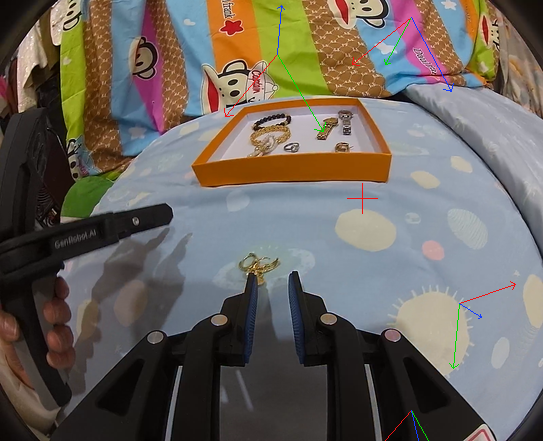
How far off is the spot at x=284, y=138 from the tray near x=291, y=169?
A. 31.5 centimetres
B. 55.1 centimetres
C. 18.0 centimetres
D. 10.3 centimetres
D
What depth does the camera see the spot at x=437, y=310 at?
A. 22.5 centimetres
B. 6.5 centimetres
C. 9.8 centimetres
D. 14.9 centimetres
C
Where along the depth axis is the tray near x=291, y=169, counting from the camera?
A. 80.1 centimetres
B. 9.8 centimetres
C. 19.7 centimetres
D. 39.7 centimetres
C
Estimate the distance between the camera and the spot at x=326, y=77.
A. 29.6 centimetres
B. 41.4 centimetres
B
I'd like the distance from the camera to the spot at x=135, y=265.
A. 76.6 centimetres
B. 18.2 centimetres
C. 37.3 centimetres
B
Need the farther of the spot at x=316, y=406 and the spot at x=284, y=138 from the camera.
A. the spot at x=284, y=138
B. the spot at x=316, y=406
A
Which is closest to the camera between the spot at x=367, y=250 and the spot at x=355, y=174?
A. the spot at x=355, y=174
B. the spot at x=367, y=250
B
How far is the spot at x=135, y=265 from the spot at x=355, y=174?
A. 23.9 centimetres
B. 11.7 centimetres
A
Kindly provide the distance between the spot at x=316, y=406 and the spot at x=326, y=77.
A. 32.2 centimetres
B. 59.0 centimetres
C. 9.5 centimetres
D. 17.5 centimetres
B
